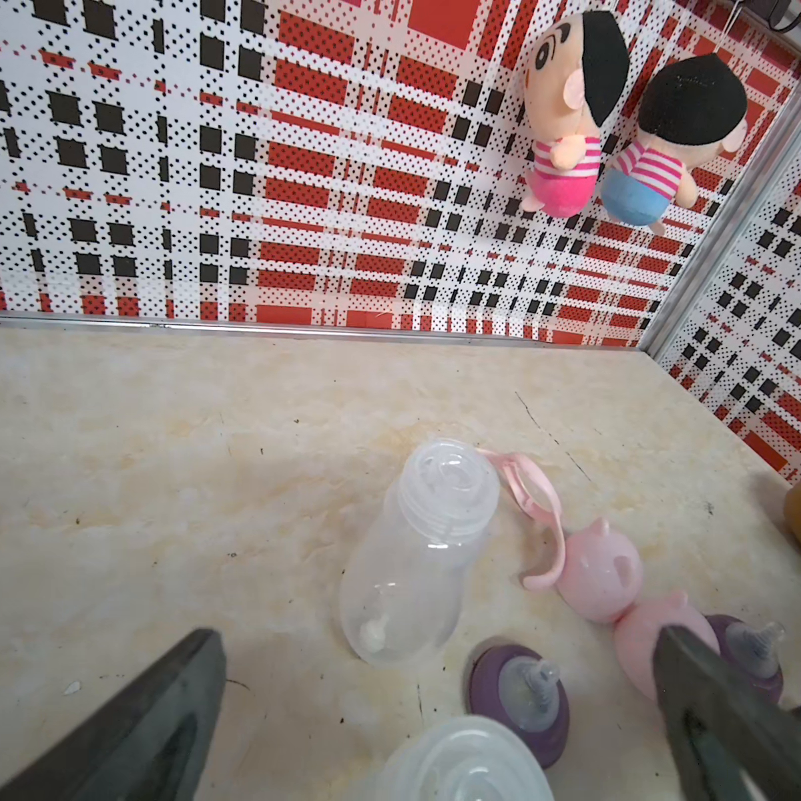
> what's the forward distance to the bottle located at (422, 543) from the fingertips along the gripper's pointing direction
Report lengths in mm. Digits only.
106
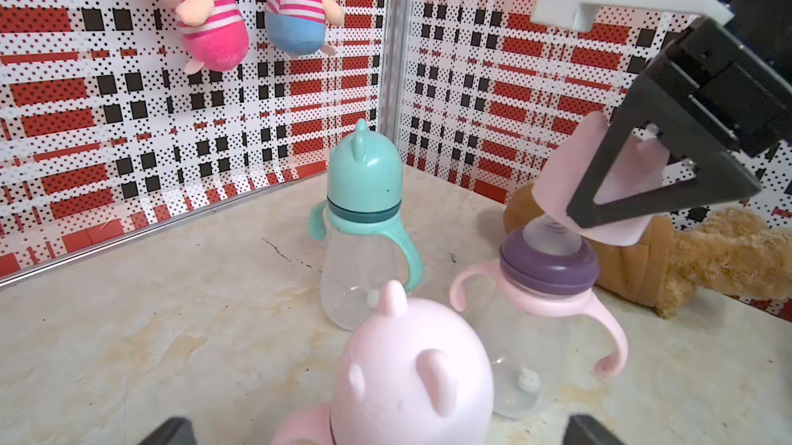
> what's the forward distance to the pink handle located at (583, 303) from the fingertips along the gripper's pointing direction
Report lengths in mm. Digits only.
156
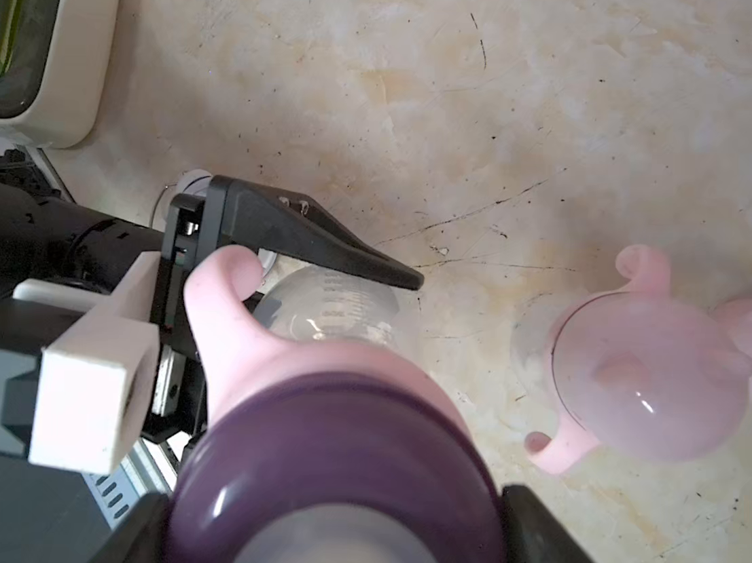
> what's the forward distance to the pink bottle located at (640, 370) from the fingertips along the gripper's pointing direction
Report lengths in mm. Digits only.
80
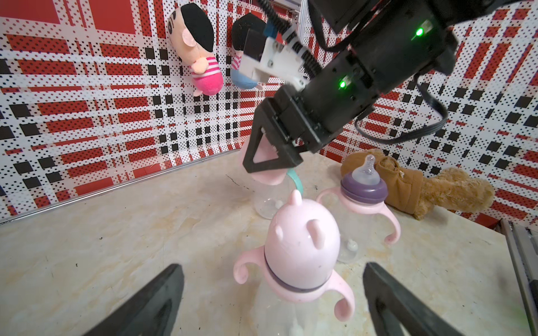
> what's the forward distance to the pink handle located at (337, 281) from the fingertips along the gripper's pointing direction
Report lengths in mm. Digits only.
53
